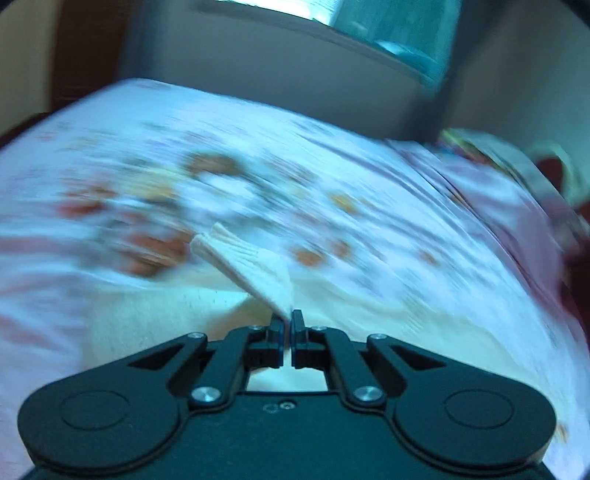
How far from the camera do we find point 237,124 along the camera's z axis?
2.336 feet

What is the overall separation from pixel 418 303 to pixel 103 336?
0.412m

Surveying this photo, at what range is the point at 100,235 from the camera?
292 mm

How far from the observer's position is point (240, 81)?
143.2 cm

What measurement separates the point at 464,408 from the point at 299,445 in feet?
0.131

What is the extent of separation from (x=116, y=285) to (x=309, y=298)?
0.733ft

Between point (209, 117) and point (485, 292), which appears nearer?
point (485, 292)

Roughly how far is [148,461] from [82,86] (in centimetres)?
228.4

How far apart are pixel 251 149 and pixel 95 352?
52.2 centimetres

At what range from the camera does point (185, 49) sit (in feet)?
4.188

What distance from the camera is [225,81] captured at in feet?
4.684

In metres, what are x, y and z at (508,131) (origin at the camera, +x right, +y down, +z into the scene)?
(1.438, -0.775, 1.233)

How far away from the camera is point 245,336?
0.325 feet

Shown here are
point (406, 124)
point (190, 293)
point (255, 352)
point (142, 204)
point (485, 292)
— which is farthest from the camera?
point (406, 124)

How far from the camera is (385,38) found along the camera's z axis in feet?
4.792

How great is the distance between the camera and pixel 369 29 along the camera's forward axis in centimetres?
141.9

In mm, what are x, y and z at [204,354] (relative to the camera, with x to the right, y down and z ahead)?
(-29, 36, 88)

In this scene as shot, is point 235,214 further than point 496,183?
No

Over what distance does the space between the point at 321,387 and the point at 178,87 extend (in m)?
1.106

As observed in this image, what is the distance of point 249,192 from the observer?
1.494ft

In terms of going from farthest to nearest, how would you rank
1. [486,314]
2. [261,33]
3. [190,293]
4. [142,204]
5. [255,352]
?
[261,33] > [486,314] > [142,204] > [190,293] > [255,352]

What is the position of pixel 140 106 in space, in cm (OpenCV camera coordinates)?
(-43.5, -42.1, 64.0)
